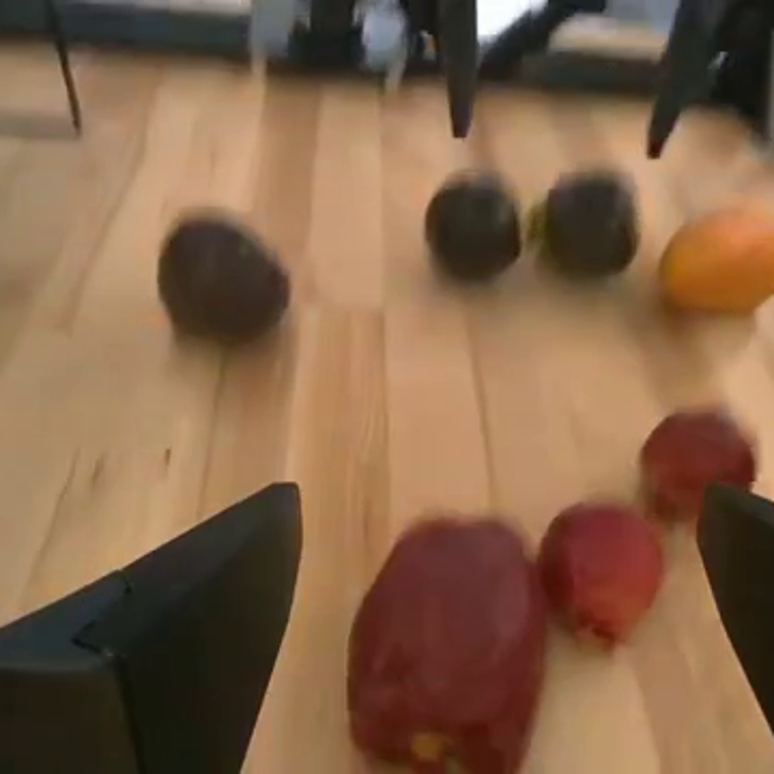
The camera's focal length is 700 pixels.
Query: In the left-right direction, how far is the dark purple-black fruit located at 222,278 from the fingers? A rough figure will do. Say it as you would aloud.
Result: one hundred fourteen millimetres to the left
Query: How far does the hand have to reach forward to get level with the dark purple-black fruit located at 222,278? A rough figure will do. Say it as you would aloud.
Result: two hundred sixteen millimetres
